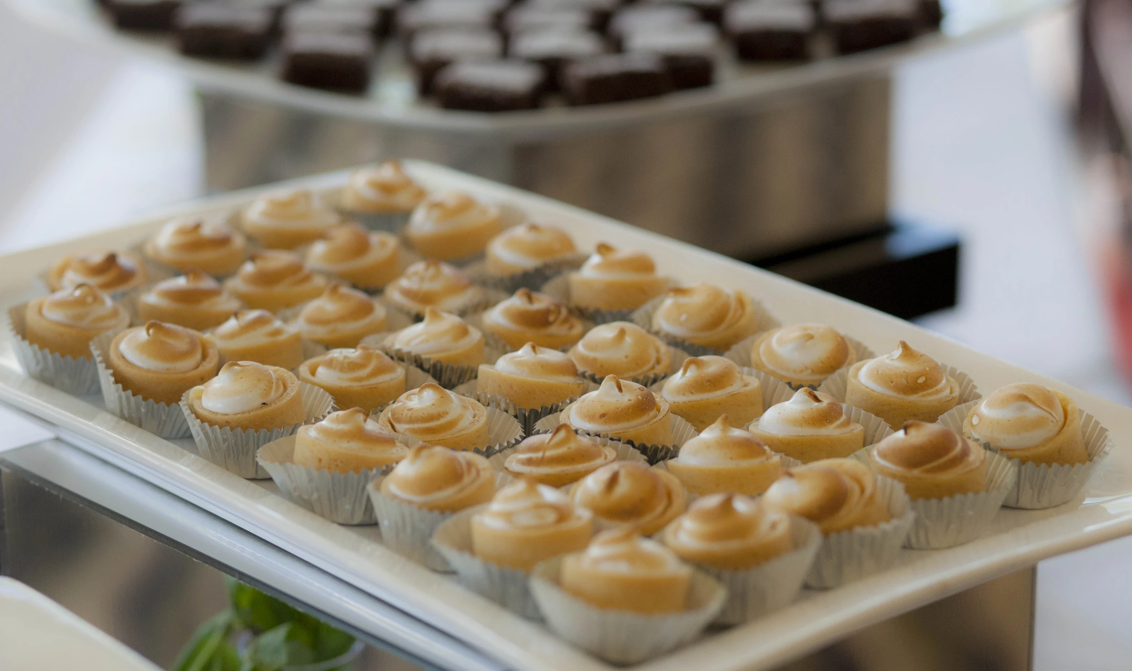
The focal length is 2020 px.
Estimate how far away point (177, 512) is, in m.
0.616
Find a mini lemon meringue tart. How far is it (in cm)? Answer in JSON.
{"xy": [830, 495], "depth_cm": 56.9}
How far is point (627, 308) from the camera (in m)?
0.764
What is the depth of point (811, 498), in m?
0.569
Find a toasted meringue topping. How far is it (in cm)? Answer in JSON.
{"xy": [906, 375], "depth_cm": 65.3}
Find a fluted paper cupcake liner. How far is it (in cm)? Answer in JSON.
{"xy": [623, 624], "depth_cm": 51.4}
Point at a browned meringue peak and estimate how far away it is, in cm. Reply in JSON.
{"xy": [529, 507], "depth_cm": 55.8}
